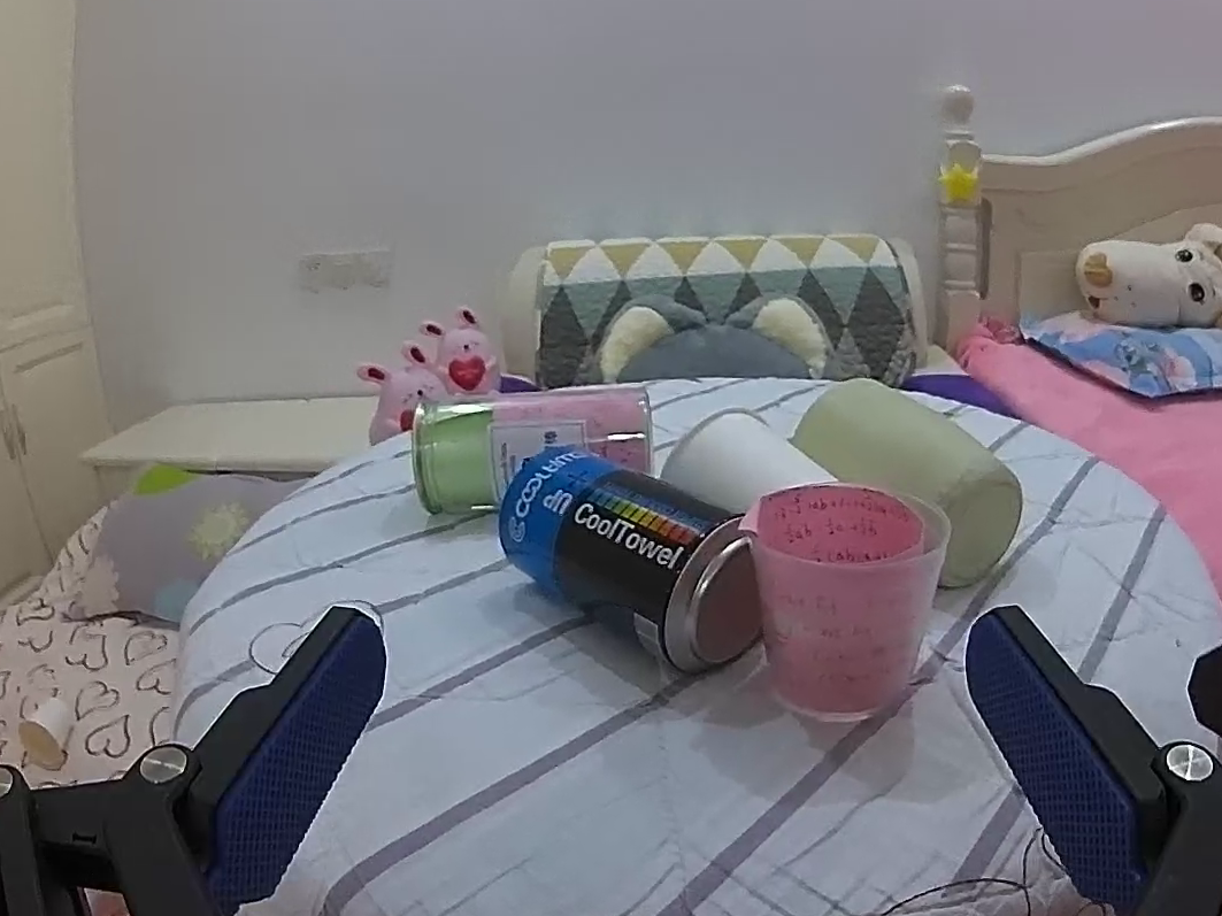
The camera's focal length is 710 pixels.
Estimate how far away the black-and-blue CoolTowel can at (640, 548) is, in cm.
27.3
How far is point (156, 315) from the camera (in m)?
1.517
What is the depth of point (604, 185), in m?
1.339
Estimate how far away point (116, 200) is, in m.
1.425
